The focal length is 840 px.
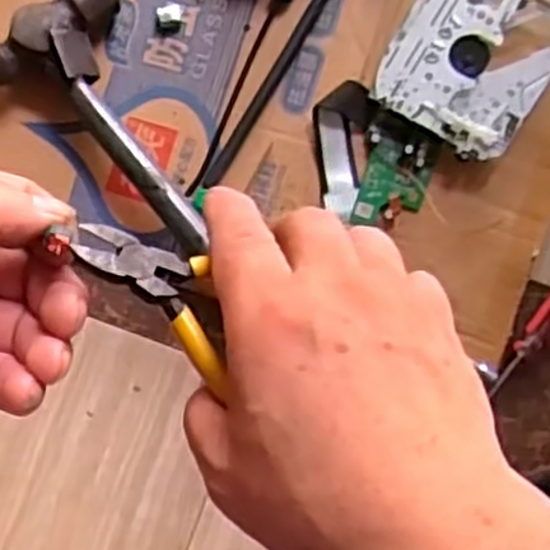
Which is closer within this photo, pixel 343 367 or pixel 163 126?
pixel 343 367

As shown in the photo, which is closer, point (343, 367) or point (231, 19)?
point (343, 367)

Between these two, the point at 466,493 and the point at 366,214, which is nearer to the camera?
the point at 466,493

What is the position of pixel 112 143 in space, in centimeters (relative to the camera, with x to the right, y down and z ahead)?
(-12.6, -10.2, 65.3)

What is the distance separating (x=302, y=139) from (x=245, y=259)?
41.9cm

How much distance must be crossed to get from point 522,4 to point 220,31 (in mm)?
229

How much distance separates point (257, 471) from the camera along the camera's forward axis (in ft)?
0.801

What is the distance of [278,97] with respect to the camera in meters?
0.685

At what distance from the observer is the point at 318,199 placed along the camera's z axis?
0.672 m

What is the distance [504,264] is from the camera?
66.8 cm

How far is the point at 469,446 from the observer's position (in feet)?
0.801

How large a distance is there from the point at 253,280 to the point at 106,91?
47.1cm

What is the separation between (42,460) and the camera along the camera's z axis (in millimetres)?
672

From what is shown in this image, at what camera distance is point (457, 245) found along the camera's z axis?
649mm

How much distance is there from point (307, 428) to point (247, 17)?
521 mm

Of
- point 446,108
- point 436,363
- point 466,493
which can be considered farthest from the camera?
point 446,108

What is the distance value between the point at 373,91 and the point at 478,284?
0.169m

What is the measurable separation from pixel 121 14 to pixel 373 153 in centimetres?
23.3

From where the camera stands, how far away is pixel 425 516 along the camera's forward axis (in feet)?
0.743

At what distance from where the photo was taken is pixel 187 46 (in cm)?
69.6

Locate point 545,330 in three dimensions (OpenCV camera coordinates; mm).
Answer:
(209, 44, 675)

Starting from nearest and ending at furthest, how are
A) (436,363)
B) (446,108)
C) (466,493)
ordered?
(466,493) < (436,363) < (446,108)

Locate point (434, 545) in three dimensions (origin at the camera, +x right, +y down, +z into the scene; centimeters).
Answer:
(4.3, 7.2, 22.4)
